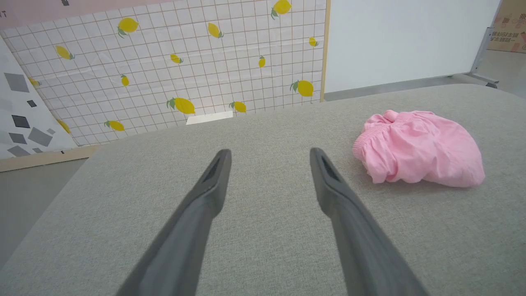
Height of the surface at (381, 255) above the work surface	16.5 cm
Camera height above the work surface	22.8 cm
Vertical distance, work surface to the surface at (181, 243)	16.9 cm
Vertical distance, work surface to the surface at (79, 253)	0.0 cm
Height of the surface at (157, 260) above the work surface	17.3 cm
